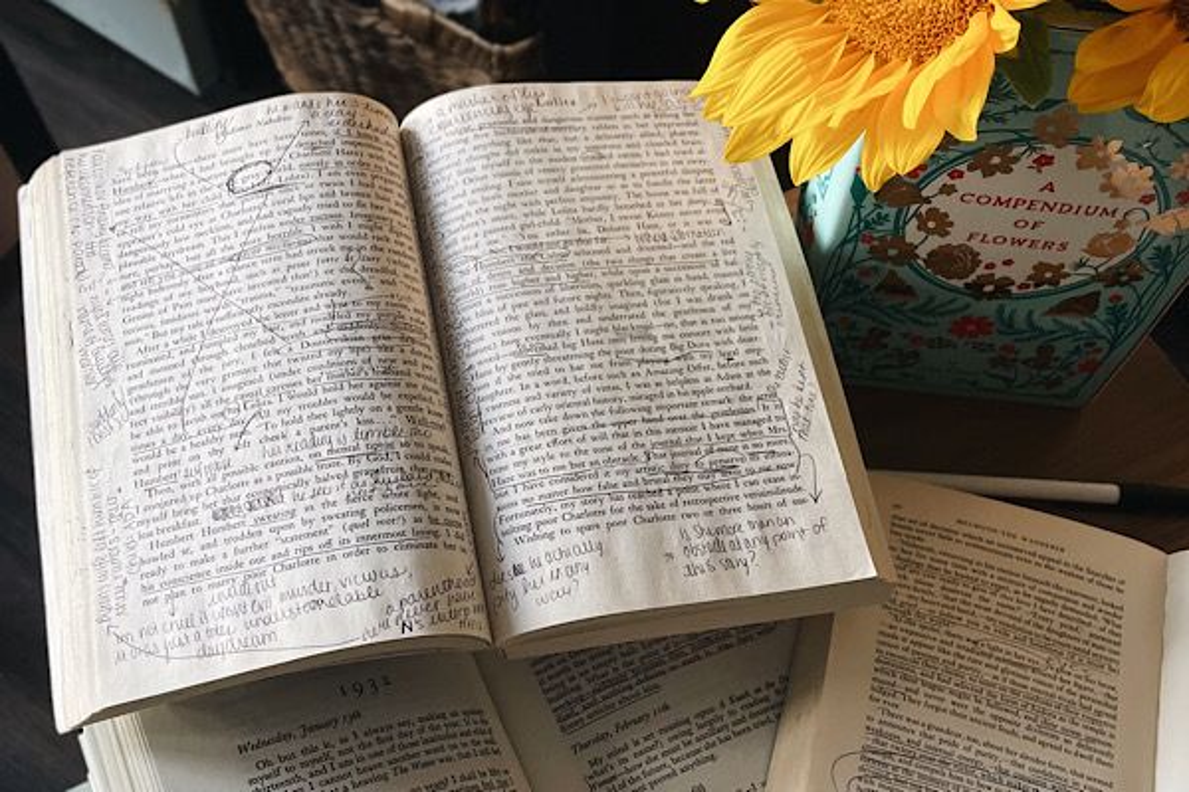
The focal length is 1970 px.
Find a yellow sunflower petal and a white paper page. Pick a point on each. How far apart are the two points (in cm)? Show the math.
Yellow sunflower petal: pixel (783, 78), depth ≈ 59.6 cm
White paper page: pixel (254, 398), depth ≈ 63.2 cm
Offset across the image ≈ 19.3 cm
Depth offset = 63.2 - 59.6 = 3.6 cm
Distance = sqrt(offset across the image^2 + depth offset^2) = sqrt(19.3^2 + 3.6^2) = 19.6 cm
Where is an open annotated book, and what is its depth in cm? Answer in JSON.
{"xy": [427, 393], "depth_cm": 64.7}
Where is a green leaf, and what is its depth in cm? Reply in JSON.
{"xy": [1029, 62], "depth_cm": 57.9}
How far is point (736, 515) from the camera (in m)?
0.64
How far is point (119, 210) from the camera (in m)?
0.68
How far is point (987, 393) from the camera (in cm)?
75.0
